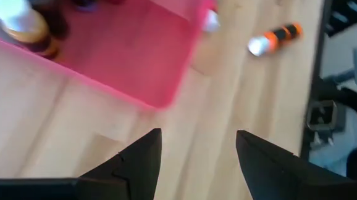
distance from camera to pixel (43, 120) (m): 0.250
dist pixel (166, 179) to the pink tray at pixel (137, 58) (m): 0.177
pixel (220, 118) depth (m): 0.309
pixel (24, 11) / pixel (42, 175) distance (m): 0.181
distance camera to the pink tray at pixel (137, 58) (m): 0.296
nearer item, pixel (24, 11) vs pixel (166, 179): pixel (24, 11)
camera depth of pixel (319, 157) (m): 0.474
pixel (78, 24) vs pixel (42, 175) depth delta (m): 0.047
